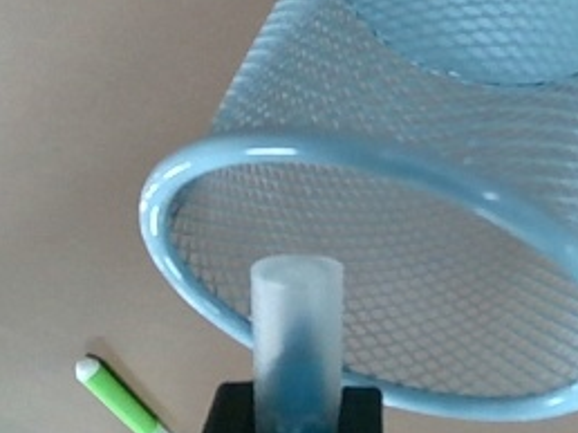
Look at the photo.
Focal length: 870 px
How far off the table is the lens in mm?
165
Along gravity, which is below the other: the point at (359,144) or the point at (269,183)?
point at (269,183)
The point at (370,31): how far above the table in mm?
68
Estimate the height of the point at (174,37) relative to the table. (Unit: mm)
0
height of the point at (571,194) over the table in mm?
85
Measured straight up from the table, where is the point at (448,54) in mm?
69
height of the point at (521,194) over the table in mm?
91
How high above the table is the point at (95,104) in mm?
0
